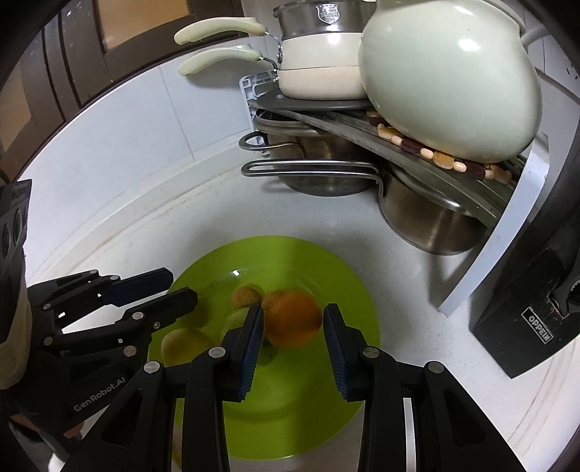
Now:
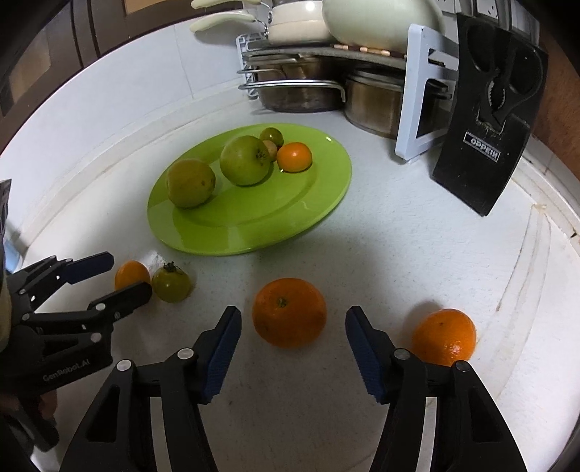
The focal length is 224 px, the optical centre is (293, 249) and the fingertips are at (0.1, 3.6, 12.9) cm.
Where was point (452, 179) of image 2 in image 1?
[491, 344]
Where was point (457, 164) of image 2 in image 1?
[503, 332]
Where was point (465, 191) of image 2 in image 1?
[501, 356]
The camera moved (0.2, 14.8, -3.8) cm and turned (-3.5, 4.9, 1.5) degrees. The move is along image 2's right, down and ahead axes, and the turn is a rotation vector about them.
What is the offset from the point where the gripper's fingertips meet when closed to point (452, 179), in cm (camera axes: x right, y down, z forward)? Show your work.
In image 1: (491, 344)
Lens distortion: too large to triangulate
Depth ≈ 18.8 cm
Right of the camera ≈ 17.1 cm
Down from the camera ≈ -7.5 cm
From the fingertips = (right, down, depth) − fingertips = (17.1, -7.5, 18.8) − (0.1, 3.6, 12.9) = (17.0, -11.1, 5.9) cm
Between the fingers? no
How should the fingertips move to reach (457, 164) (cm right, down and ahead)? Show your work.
In image 1: (503, 332)
Lens distortion: too large to triangulate
Depth ≈ 17.4 cm
Right of the camera ≈ 17.0 cm
Down from the camera ≈ -8.8 cm
From the fingertips = (right, down, depth) − fingertips = (17.0, -8.8, 17.4) − (0.1, 3.6, 12.9) = (16.9, -12.4, 4.5) cm
Between the fingers? no
